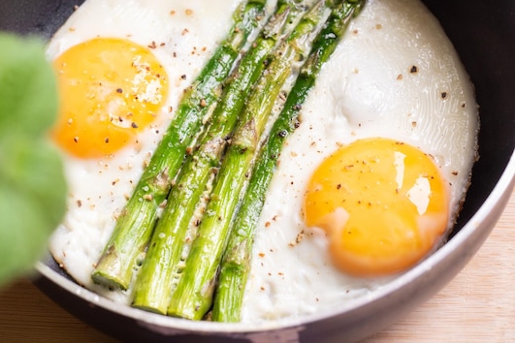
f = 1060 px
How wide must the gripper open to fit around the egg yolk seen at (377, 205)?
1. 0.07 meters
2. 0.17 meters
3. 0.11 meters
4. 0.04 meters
4

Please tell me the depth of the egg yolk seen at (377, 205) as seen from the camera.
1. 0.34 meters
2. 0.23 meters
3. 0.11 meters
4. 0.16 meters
1

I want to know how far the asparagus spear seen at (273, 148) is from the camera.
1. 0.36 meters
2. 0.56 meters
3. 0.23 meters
1

